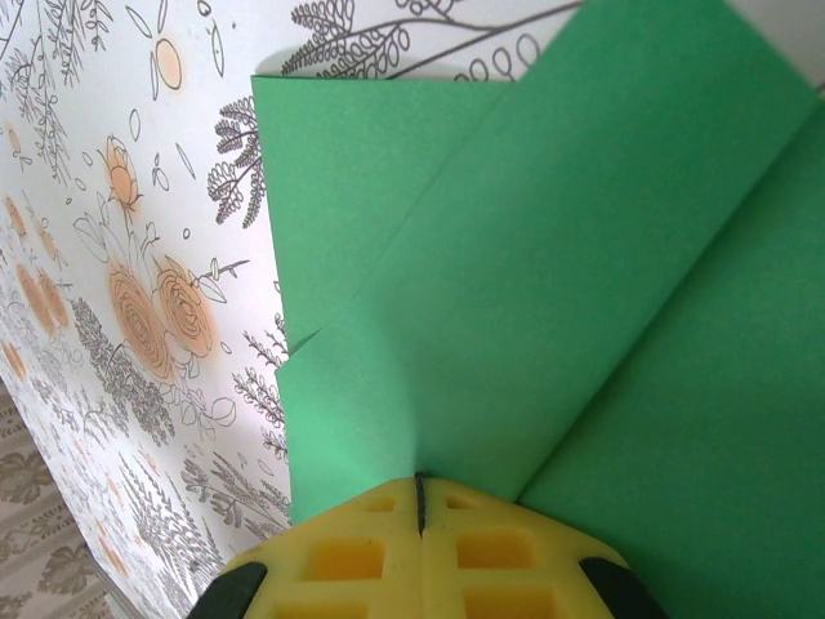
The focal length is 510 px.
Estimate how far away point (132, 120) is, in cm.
11.7
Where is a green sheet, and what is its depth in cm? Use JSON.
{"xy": [691, 464], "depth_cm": 5.7}
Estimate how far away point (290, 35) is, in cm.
7.4
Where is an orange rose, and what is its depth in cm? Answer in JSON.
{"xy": [142, 328], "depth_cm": 16.6}
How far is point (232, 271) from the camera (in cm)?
11.1
